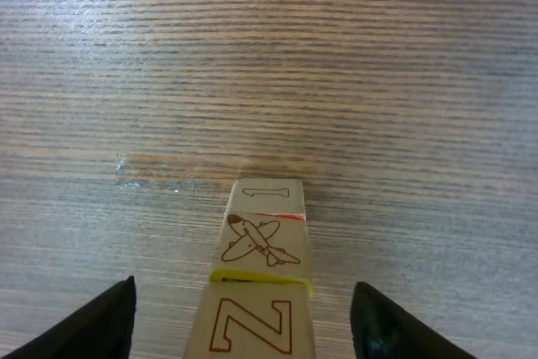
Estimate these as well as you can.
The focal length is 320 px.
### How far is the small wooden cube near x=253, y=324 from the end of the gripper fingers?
Roughly 0.6 in.

